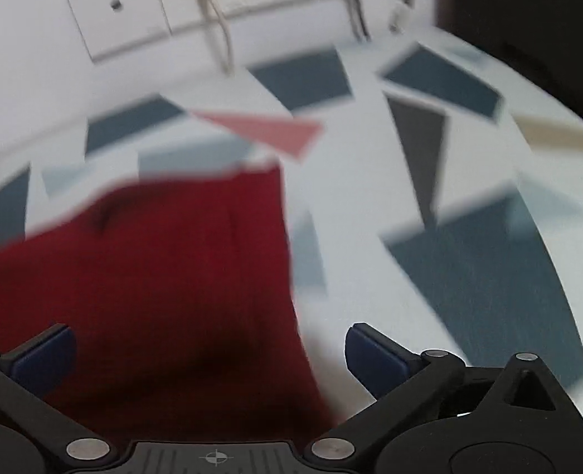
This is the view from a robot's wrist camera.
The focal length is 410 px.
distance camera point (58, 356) The depth is 4.0 inches.
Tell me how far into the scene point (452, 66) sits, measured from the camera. It's roughly 15.7 inches from the lens.
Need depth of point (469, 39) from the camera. 17.7 inches from the camera.
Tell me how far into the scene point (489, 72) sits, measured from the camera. The camera is 15.2 inches from point (489, 72).
